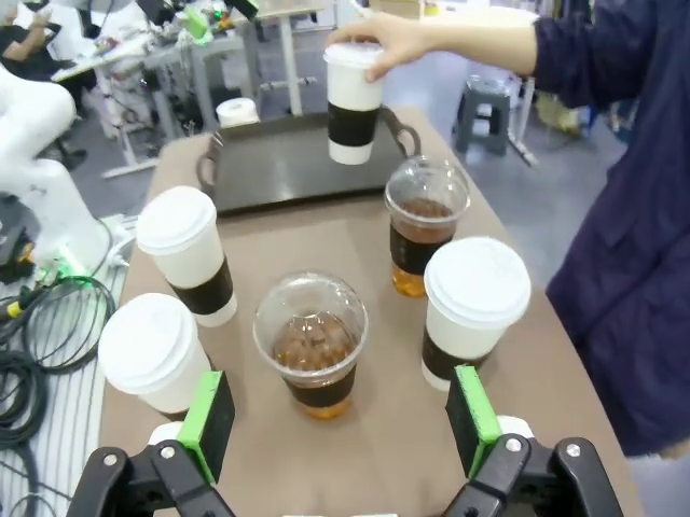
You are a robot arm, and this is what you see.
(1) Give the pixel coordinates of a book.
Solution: not found
(2) Estimate the camera's range to the short dome cup near (313,343).
Solution: 0.28 m
(3) How far does the camera sit from the held cup?
Solution: 0.48 m
